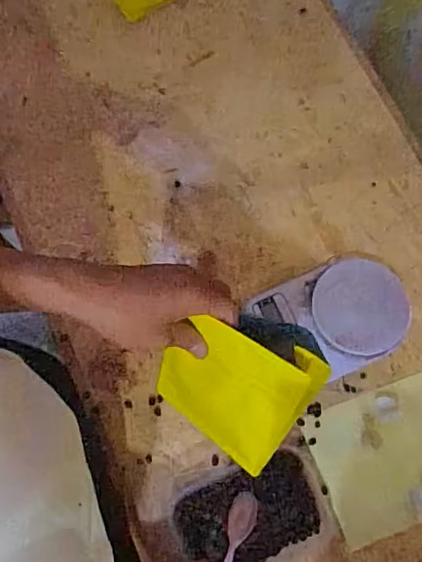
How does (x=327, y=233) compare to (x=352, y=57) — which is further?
(x=352, y=57)

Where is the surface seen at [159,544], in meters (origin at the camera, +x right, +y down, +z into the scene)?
(-0.059, 0.304, 0.594)

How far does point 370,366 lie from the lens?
681 mm

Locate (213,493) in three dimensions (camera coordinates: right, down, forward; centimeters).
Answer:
(0.3, 25.1, 61.1)

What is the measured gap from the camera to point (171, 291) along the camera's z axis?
400 mm

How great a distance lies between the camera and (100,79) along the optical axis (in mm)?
822

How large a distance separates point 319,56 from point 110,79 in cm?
32.5

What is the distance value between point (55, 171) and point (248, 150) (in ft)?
0.911

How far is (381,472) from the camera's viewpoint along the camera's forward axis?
25.22 inches

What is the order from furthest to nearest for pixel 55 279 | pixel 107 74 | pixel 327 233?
1. pixel 107 74
2. pixel 327 233
3. pixel 55 279

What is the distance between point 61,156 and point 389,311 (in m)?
0.502

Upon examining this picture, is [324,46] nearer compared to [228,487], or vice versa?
[228,487]

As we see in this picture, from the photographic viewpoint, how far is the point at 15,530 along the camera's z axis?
0.290 meters

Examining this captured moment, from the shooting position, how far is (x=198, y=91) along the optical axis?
2.658ft

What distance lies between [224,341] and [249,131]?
440 millimetres

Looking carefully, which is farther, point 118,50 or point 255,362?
point 118,50

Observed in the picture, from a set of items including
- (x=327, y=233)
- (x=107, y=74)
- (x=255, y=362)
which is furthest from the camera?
(x=107, y=74)

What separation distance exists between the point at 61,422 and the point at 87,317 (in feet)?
0.254

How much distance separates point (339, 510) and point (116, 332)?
1.320ft

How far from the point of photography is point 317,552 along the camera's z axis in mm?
618

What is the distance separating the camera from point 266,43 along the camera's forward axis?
84.1 centimetres

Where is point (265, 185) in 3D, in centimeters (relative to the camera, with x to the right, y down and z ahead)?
(7.8, -13.6, 76.3)

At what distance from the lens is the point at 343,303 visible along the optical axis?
2.202 ft
